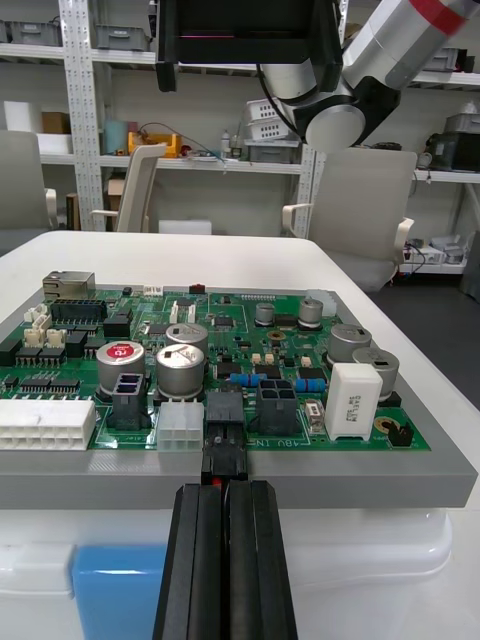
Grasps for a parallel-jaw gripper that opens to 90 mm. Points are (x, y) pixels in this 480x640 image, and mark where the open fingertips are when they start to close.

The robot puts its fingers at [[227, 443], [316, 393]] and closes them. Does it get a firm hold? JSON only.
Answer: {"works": false, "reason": "blocked"}

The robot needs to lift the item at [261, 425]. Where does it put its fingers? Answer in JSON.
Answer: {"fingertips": [[264, 375], [290, 472]]}

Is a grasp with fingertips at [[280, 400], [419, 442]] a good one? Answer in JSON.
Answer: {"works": true}

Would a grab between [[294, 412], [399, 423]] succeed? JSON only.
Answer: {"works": true}

